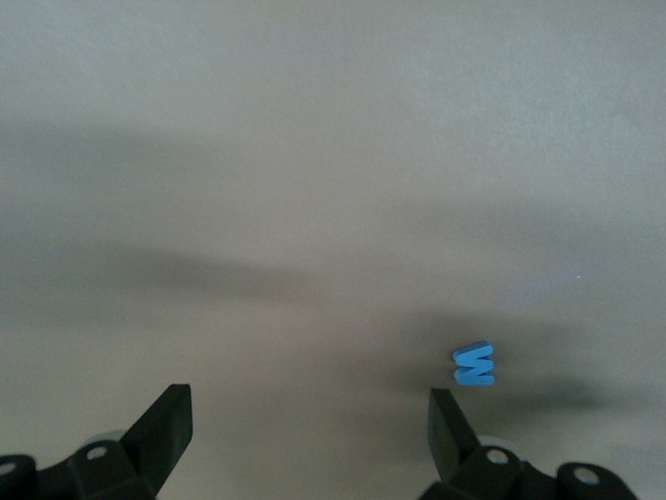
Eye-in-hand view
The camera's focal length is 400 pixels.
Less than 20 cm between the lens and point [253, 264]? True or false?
false
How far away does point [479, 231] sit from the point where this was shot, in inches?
12.0 in from the camera.
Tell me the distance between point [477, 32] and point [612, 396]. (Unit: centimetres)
Close to 32.5 cm.
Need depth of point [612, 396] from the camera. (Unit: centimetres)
That's 35.5 cm.
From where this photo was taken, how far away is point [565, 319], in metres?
0.329 m, roughly.
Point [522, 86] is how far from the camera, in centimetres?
Looks like 27.2 cm.
